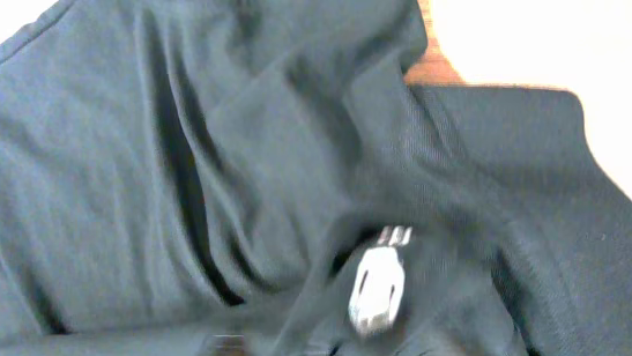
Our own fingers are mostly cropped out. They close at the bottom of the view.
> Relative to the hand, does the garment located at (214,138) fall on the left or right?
left
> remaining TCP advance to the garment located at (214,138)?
146 millimeters
